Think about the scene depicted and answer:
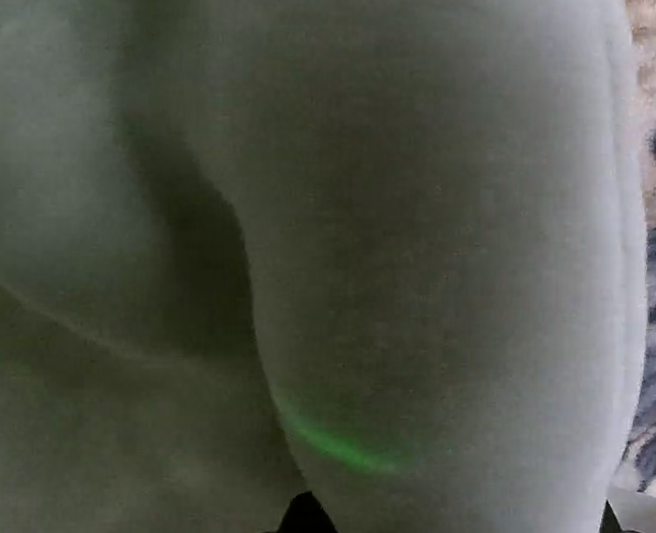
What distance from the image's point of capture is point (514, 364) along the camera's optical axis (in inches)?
2.39

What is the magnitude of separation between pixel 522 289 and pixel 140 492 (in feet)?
0.377

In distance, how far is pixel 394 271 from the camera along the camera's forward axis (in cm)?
6.3

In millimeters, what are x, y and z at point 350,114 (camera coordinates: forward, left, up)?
(59, -2, 18)

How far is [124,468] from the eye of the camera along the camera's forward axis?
124 mm

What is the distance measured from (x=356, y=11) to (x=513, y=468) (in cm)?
6.2

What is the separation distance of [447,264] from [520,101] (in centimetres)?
2.1

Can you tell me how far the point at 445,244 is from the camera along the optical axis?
0.059 meters

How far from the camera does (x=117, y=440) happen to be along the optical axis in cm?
12.5

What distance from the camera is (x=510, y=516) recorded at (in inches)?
2.46

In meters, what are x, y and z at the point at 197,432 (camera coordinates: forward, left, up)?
(0.121, 0.034, -0.041)

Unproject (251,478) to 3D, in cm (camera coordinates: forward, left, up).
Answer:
(11.8, 2.1, -5.1)

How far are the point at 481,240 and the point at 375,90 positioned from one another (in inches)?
0.86

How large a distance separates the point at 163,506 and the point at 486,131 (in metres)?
0.120

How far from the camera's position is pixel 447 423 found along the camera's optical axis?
0.210ft

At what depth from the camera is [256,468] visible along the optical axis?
11.8cm

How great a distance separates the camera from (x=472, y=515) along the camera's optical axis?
6.4 centimetres
